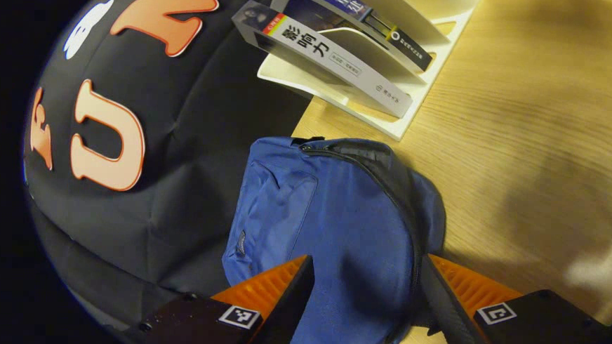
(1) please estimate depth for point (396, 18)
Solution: Estimated at 0.227 m.
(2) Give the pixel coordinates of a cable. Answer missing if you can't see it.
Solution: missing
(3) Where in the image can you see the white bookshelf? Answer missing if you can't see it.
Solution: (402, 14)
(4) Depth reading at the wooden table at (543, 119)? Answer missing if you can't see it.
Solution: 0.104 m.
